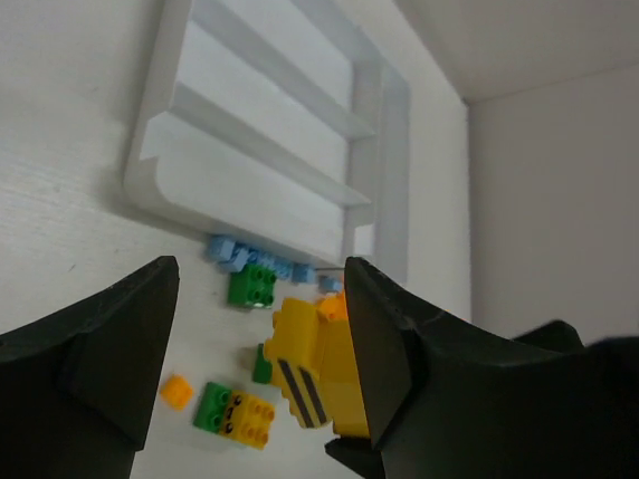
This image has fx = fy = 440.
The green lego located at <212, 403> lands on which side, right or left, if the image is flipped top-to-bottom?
left
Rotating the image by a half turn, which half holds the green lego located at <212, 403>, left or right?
right
